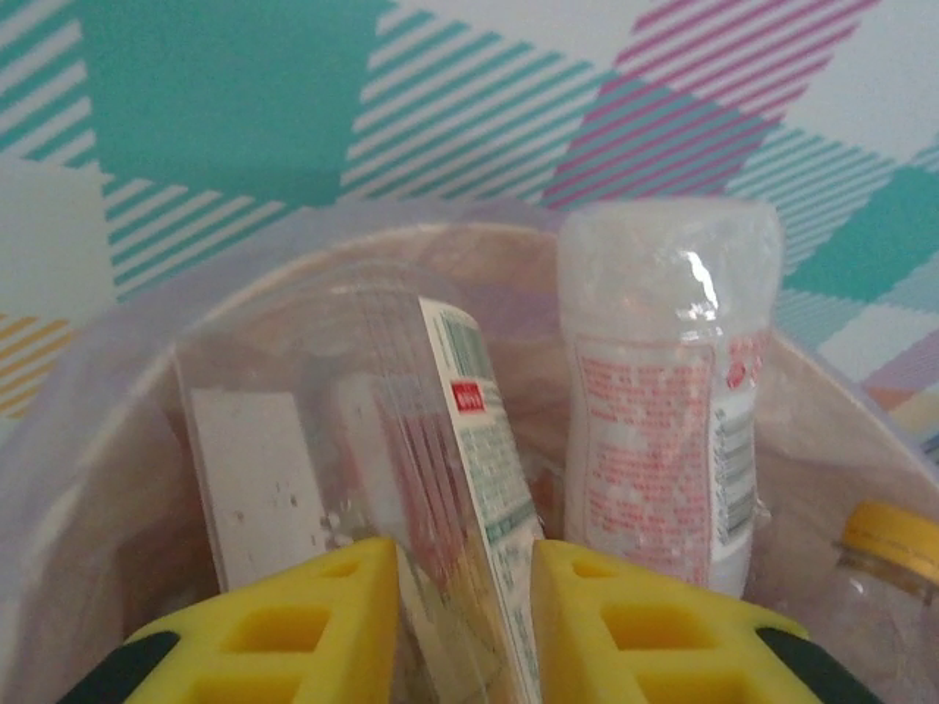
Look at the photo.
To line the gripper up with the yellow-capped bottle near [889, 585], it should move 0.147 m to the right and 0.085 m down.
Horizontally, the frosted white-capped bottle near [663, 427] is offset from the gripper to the right.
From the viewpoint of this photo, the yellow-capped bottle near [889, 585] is 0.196 m away.
